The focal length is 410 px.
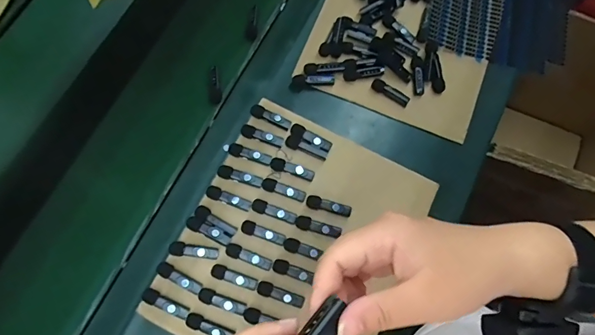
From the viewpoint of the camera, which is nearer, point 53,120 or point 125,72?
point 53,120

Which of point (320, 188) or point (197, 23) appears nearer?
point (320, 188)

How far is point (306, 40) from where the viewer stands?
675mm

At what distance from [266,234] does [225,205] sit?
0.070m

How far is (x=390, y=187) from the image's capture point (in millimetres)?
591

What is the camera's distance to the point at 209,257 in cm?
54.9

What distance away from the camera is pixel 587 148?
1135 millimetres

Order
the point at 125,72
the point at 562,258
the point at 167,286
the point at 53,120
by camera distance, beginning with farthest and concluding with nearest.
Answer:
the point at 125,72
the point at 53,120
the point at 167,286
the point at 562,258

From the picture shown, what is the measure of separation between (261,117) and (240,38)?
164mm

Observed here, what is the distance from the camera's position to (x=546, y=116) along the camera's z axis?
113.1 cm

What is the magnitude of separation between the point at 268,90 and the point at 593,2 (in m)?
0.914

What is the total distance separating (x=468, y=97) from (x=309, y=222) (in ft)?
1.100

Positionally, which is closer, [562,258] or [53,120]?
[562,258]

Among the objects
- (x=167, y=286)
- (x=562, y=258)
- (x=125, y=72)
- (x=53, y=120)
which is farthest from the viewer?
(x=125, y=72)

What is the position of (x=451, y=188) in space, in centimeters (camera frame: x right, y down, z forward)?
(23.5, 3.1, 62.2)

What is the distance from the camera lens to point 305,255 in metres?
0.555

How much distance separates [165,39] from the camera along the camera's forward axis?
0.648 meters

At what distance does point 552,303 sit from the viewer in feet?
0.877

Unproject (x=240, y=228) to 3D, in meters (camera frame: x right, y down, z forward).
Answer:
(-0.079, 0.084, 0.563)

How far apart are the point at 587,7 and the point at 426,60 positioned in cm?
68.6

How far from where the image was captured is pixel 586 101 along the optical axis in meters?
1.018

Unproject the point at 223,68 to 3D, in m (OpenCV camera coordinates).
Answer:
(-0.121, -0.160, 0.661)

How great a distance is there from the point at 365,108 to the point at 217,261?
32.6 cm
